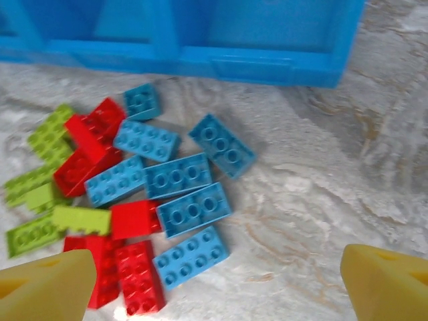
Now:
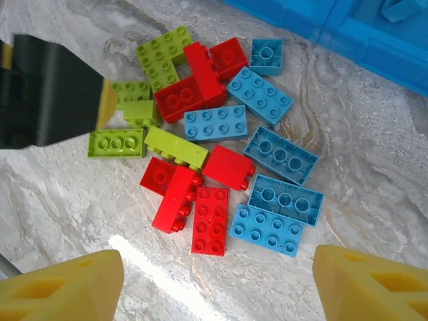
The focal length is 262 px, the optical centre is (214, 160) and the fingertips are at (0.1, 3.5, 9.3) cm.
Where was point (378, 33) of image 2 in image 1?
[215, 50]
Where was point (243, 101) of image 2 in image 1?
[133, 152]
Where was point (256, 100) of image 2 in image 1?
[142, 147]
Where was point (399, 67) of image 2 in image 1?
[249, 71]
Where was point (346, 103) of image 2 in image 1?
[229, 116]
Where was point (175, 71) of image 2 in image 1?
[68, 146]
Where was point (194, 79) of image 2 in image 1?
[82, 149]
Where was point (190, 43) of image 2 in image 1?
[69, 117]
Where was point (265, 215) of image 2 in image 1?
[179, 247]
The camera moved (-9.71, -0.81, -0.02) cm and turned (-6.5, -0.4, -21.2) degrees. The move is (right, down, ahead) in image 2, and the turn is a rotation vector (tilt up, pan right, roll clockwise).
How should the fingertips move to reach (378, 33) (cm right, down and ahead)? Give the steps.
In image 1: (215, 50)
Lens distortion: small
Corrected for the turn = (215, 50) rotated by (6.5, 0.4, 21.2) degrees = (264, 23)
Disparity in x = 264 - 378 = -114 px
Pixels from centre = 264 - 214 = 50 px
Depth = (focal length * move right - pixels from centre * move ahead) / disparity = (262 * (-9.71) - 50 * (-0.02)) / (-114) = (-2544.02 - (-1)) / (-114) = -2543.02 / (-114) = 22.3 cm
Right of the camera: about 14.1 cm
Down from the camera: about -11.0 cm
Offset = (right, down, depth) - fingertips = (14.1, -11.0, 22.3) - (0.1, 3.5, 9.3) = (14.0, -14.5, 13.0) cm
Is that point where the fingertips would close? no
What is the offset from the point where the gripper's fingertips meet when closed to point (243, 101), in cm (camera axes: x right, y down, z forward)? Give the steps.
In image 1: (133, 152)
Lens distortion: small
Corrected for the turn = (133, 152) rotated by (6.5, 0.4, 21.2) degrees = (148, 94)
Disparity in x = 148 - 243 = -95 px
Pixels from centre = 148 - 214 = -66 px
Depth = (focal length * move right - pixels from centre * move ahead) / disparity = (262 * (-9.71) - (-66) * (-0.02)) / (-95) = (-2544.02 - 1.32) / (-95) = -2545.34 / (-95) = 26.8 cm
Right of the camera = (x - centre x) * depth / focal length = (243 - 214) * 26.8 / 262 = 3.0 cm
Down from the camera = (y - centre y) * depth / focal length = (101 - 160) * 26.8 / 262 = -6.0 cm
Offset = (right, down, depth) - fingertips = (3.0, -6.0, 26.8) - (0.1, 3.5, 9.3) = (2.9, -9.5, 17.5) cm
Is that point where the fingertips would close? no
